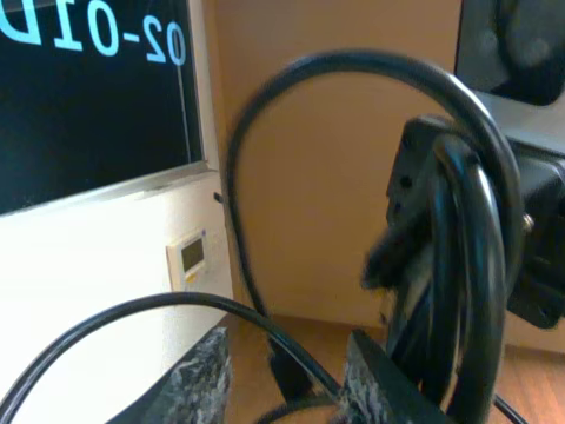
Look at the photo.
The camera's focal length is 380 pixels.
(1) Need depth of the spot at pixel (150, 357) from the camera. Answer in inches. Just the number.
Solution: 28.8
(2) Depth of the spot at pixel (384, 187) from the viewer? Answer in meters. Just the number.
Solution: 0.813
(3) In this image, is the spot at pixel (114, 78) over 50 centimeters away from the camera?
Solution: Yes.
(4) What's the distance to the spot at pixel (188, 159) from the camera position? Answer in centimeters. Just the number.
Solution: 91.5
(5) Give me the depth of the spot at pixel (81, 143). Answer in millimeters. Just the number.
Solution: 627
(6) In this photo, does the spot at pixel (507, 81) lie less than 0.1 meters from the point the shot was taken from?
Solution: No.
